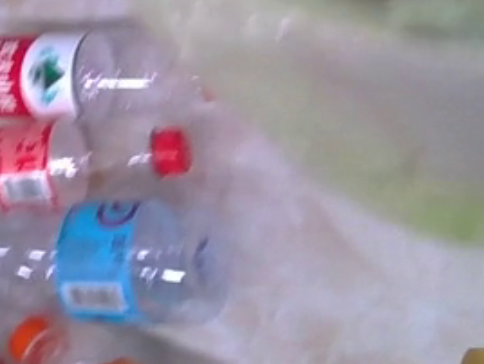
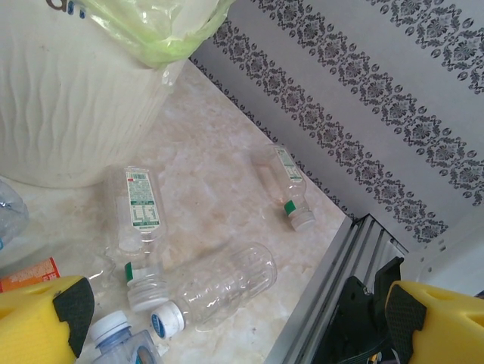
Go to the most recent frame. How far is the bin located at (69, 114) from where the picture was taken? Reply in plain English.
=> The distance between the lens and the bin located at (69, 114) is 266 mm.
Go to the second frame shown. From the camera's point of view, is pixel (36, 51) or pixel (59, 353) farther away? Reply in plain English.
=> Of pixel (59, 353) and pixel (36, 51), the one farther from the camera is pixel (36, 51).
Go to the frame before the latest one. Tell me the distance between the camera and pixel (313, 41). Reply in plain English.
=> Pixel (313, 41) has a depth from the camera of 141 mm.
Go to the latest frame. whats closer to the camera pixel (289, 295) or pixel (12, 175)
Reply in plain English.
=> Of the two, pixel (289, 295) and pixel (12, 175), the one nearest the camera is pixel (12, 175).
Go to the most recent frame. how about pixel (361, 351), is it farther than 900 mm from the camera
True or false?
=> False.
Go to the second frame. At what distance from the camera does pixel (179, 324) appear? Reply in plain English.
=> The depth of pixel (179, 324) is 293 mm.
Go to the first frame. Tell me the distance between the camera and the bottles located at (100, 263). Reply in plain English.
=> The distance between the lens and the bottles located at (100, 263) is 385 mm.
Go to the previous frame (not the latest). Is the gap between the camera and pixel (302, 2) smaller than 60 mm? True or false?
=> False.
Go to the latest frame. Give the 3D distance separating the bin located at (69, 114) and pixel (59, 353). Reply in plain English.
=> The Euclidean distance from the bin located at (69, 114) to pixel (59, 353) measures 241 mm.
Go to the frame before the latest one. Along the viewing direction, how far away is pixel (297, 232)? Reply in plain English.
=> The scene depth at pixel (297, 232) is 444 mm.
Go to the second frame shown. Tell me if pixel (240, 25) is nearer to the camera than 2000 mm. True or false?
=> True.
